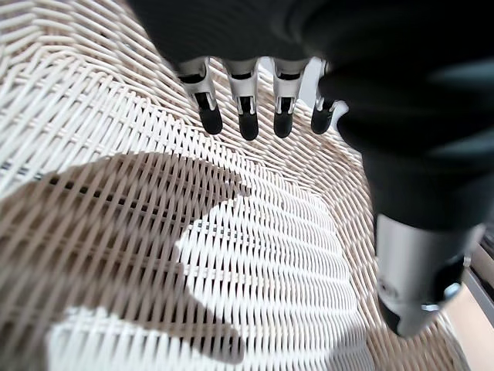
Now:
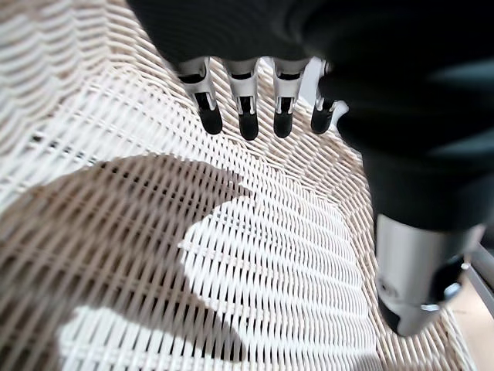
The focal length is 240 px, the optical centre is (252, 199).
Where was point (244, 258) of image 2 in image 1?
[223, 269]
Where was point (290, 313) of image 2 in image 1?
[278, 323]
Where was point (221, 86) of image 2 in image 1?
hidden
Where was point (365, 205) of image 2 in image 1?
[348, 192]
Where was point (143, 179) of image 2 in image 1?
[92, 189]
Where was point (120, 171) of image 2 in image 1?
[60, 183]
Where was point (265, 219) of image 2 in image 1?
[246, 220]
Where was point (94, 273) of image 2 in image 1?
[31, 320]
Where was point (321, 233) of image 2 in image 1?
[306, 228]
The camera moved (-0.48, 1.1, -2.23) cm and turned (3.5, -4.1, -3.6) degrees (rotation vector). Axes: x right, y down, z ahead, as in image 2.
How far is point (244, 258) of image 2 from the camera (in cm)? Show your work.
Match in image 1: (223, 269)
Lens distortion: small
Without the rotation = (223, 269) rotated by (-3.5, 4.1, 3.6) degrees = (235, 283)
Shift in y = 283 - 258 = 25 px
Pixels from centre = 283 - 199 = 84 px
Depth = (focal length * move down - pixels from centre * move ahead) / shift = (240 * 1.1 - 84 * (-2.23)) / 25 = (264 - (-187.32)) / 25 = 451.32 / 25 = 18.1 cm
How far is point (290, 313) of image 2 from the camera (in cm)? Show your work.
Match in image 1: (278, 323)
Lens distortion: small
Without the rotation = (278, 323) rotated by (-3.5, 4.1, 3.6) degrees = (288, 346)
Shift in y = 346 - 313 = 33 px
Pixels from centre = 346 - 199 = 147 px
Depth = (focal length * move down - pixels from centre * move ahead) / shift = (240 * 1.1 - 147 * (-2.23)) / 33 = (264 - (-327.81)) / 33 = 591.81 / 33 = 17.9 cm
